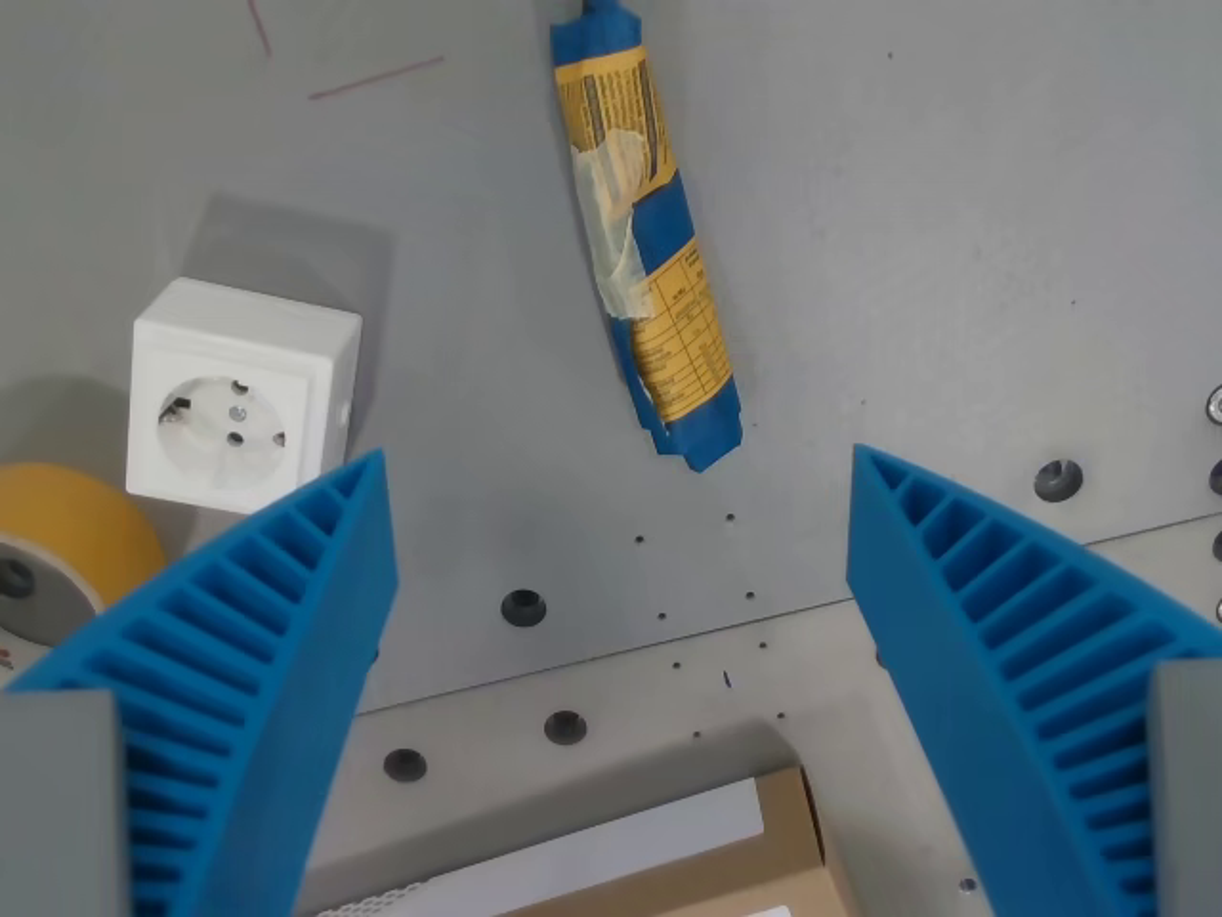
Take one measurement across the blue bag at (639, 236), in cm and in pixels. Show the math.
True span: about 3.6 cm
Opposite edges: (589, 250), (691, 223)
Span in pixels = sqrt((691 - 589)^2 + (250 - 223)^2) = 106 px
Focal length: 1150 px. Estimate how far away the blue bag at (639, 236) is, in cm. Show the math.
Distance = focal length * true span / span in pixels = 1150 * 3.6 / 106 = 39.1 cm
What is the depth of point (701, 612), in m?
0.461
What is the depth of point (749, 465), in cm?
43.5
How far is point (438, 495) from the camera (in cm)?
43.8
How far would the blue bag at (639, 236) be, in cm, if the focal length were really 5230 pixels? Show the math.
Distance = focal length * true span / span in pixels = 5230 * 3.6 / 106 = 177.6 cm
